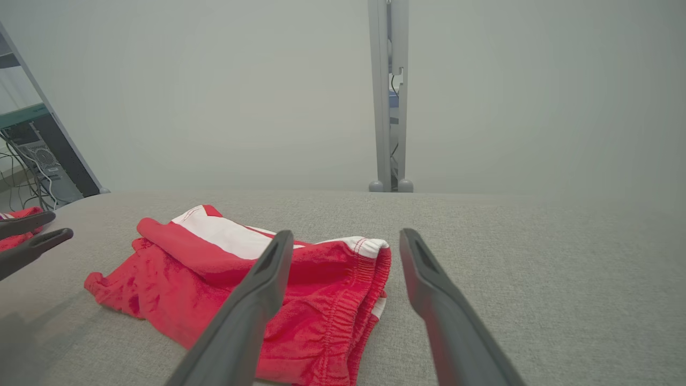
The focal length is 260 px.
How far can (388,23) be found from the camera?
503mm

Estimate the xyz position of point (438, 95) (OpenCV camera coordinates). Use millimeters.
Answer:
(202, -249, 547)

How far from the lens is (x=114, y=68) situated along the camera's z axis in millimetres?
627

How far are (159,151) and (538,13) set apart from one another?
0.932 m

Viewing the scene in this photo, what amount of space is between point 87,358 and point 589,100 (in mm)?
810

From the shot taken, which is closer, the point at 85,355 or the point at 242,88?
the point at 85,355

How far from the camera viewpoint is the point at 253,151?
0.690 meters

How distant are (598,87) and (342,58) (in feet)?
1.627

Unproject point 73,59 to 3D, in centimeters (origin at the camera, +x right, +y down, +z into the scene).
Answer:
(-68.3, -39.3, 62.7)

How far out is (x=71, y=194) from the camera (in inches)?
47.23

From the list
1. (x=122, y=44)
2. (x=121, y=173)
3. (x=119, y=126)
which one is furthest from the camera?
(x=121, y=173)

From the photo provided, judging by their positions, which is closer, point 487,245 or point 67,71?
point 487,245

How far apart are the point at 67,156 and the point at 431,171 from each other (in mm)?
1563

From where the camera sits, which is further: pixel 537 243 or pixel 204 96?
pixel 204 96

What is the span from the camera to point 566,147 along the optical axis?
53.6 cm

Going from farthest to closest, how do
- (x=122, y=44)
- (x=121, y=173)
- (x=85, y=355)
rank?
(x=121, y=173), (x=122, y=44), (x=85, y=355)

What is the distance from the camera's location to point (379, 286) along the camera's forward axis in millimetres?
186

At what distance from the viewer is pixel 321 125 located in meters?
0.624

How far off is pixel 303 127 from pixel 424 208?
0.409m

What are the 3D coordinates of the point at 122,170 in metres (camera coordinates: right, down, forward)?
(-0.685, -0.136, 0.802)

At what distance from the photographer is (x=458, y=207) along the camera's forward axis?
1.107 feet

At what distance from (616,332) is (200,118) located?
814mm

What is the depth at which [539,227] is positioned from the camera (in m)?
0.288
